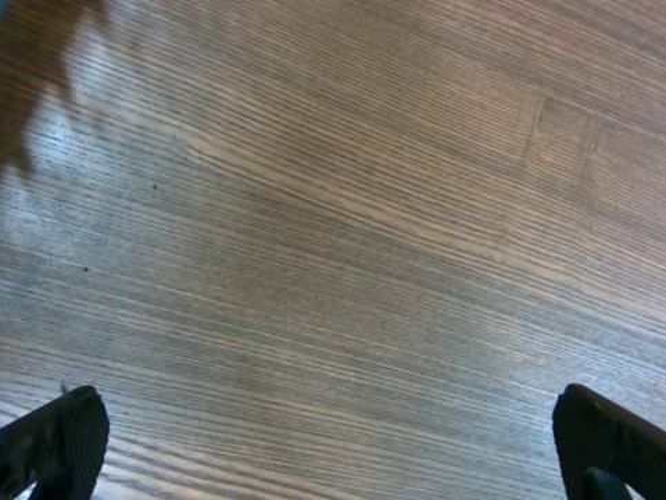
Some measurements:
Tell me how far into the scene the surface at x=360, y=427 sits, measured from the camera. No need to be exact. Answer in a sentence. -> The distance from the camera to the surface at x=360, y=427 comes out to 211 millimeters.
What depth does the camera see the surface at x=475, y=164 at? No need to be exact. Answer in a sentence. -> The surface at x=475, y=164 appears at a camera distance of 229 millimeters.
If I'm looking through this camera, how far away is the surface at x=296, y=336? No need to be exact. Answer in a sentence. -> From the look of it, the surface at x=296, y=336 is 207 millimeters from the camera.
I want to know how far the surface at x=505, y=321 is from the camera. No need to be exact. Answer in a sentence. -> From the lens, the surface at x=505, y=321 is about 228 millimeters away.
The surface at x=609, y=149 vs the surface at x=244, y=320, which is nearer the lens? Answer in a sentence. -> In the comparison between the surface at x=609, y=149 and the surface at x=244, y=320, the closer to the camera is the surface at x=244, y=320.
